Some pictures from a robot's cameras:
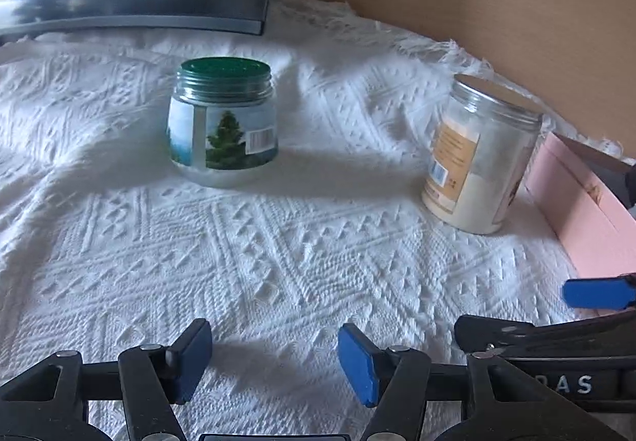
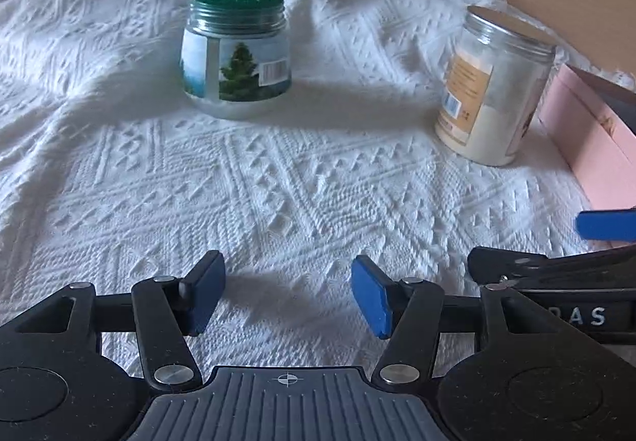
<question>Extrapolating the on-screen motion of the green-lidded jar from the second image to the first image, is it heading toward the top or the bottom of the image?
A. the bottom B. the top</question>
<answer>A.</answer>
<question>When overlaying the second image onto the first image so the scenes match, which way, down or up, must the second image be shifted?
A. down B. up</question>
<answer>A.</answer>
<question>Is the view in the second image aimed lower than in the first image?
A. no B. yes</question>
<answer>B.</answer>
